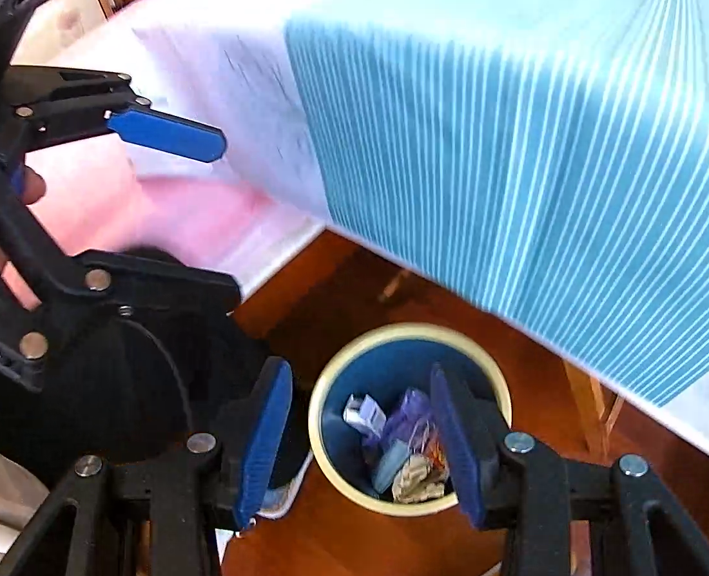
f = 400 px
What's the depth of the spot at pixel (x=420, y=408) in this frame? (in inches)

22.9 in.

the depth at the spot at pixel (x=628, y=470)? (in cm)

6.4 cm.

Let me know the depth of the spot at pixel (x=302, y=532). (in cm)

59.1 cm.

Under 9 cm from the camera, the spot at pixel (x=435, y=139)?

Nope.

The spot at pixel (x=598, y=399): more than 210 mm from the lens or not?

Yep.

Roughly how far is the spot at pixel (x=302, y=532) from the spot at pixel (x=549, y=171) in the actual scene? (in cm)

68.4 cm.

